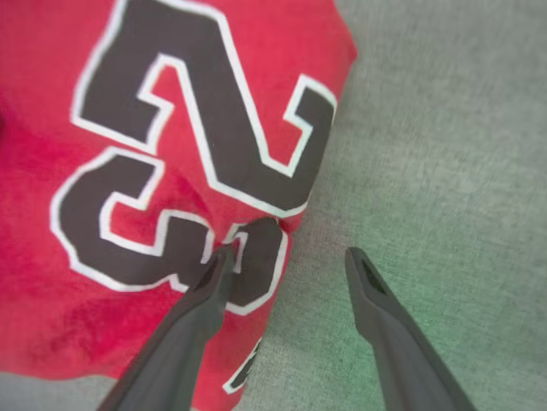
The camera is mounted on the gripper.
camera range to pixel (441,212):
4.1 in
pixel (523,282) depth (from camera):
3.9 in
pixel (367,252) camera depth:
4.2 in
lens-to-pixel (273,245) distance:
4.1 in
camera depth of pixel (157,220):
3.7 in
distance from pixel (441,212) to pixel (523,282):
1.6 in
